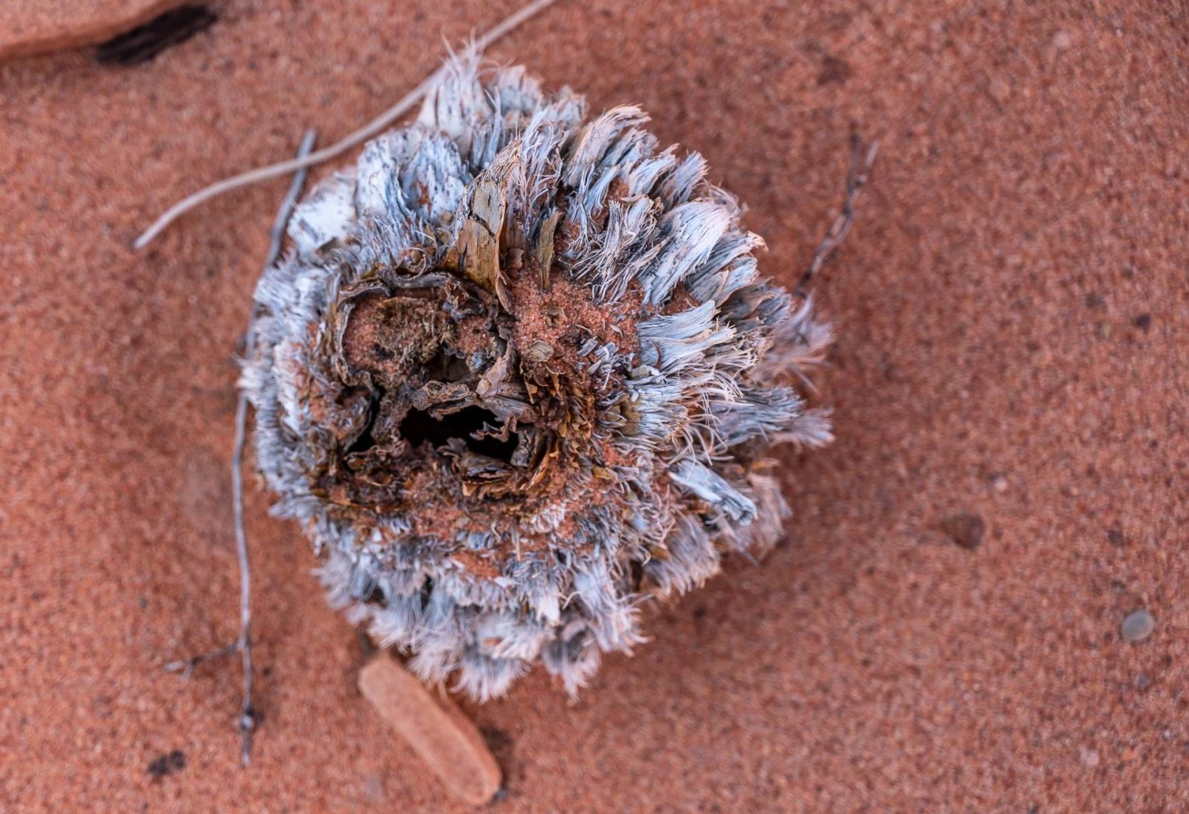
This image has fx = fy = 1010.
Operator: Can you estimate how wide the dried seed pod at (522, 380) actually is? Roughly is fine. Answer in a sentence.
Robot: Side to side, the width of the dried seed pod at (522, 380) is about 7 cm.
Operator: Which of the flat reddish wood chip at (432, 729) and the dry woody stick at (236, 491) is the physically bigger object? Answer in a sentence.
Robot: Comparing the real dimensions of the flat reddish wood chip at (432, 729) and the dry woody stick at (236, 491), the bigger is the dry woody stick.
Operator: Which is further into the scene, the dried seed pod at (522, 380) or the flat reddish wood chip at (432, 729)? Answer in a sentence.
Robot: Ranking the dried seed pod at (522, 380) and the flat reddish wood chip at (432, 729) by depth, the farther comes out as the flat reddish wood chip.
